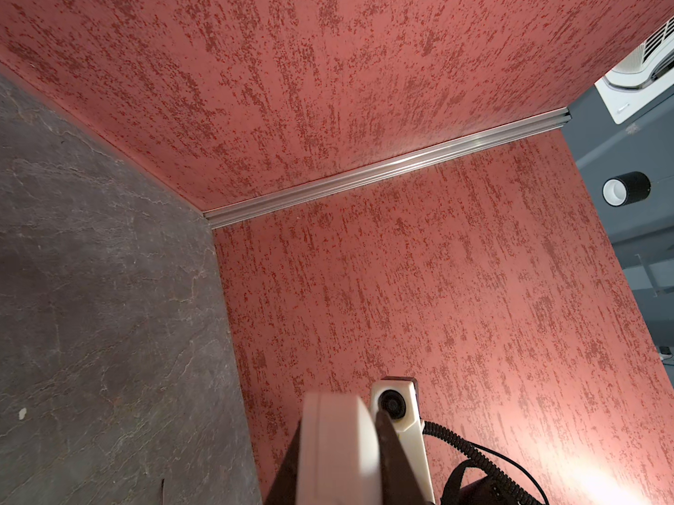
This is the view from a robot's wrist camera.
Prompt: How much distance separates the camera from the spot at (12, 291)?
Response: 10.0 in

Prompt: How much distance separates the camera from the spot at (304, 372)?
Response: 28.8 in

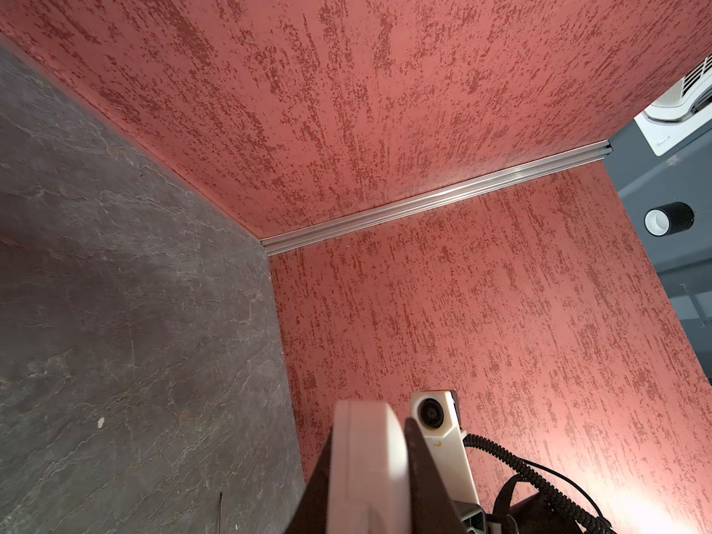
Prompt: How much distance separates the camera from the spot at (223, 320)?
Response: 18.9 in

Prompt: How much distance separates the camera from the spot at (483, 179)?
Response: 30.5 in

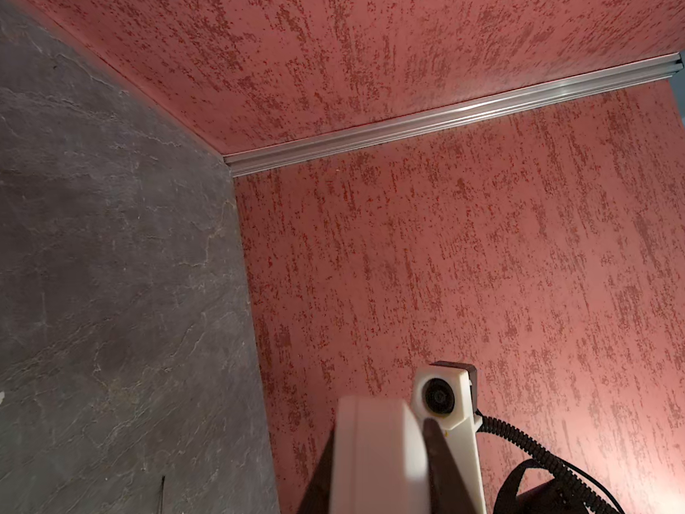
Prompt: How much distance separates the camera from the spot at (675, 280)?
Response: 26.9 in

Prompt: How much distance separates the camera from the spot at (284, 337)?
Response: 30.5 in

